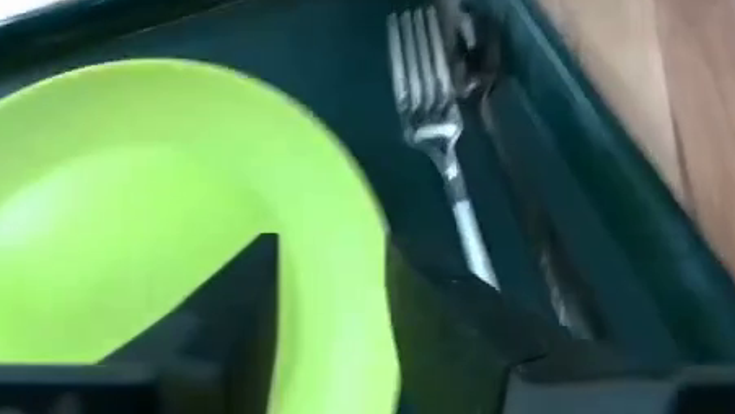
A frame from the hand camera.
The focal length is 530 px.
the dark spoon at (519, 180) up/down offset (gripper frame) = down by 2.6 centimetres
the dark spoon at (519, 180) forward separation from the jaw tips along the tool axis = 11.2 centimetres
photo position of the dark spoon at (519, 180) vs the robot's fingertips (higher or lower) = higher
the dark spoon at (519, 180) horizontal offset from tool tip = right by 8.7 centimetres
